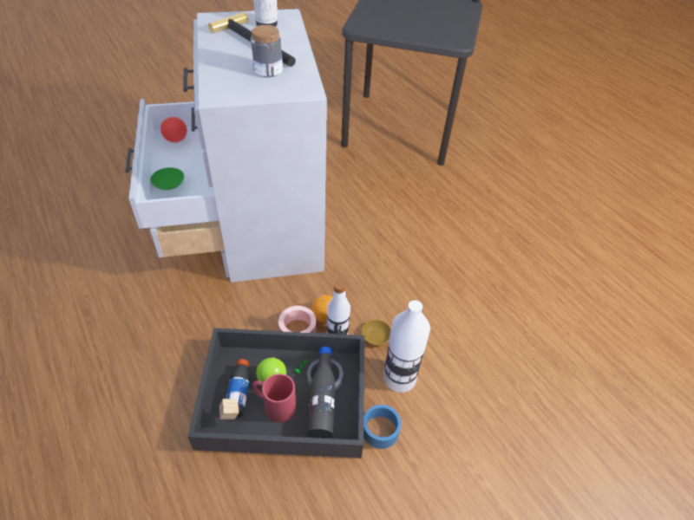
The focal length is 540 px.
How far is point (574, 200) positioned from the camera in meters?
1.949

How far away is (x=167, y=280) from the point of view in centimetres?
162.3

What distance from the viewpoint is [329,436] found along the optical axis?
4.151ft

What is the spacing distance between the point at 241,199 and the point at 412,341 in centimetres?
56.9

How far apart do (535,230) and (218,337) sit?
110.7 cm

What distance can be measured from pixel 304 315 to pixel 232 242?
287 mm

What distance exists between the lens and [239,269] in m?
1.593

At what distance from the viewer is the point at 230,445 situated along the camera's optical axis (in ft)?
4.109

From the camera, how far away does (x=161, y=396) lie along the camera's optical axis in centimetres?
136.8

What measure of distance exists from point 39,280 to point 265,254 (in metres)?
0.683

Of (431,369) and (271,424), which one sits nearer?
(271,424)

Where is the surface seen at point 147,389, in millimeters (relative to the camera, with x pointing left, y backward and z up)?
(509, -1379, -332)

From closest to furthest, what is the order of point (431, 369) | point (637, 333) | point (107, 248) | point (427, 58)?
point (431, 369)
point (637, 333)
point (107, 248)
point (427, 58)

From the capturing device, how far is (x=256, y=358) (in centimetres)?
145.0

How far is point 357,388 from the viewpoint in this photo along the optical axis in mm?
1402

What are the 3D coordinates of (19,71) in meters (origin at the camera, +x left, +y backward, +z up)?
(1.449, -2.387, 0.835)

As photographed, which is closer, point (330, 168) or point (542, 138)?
point (330, 168)
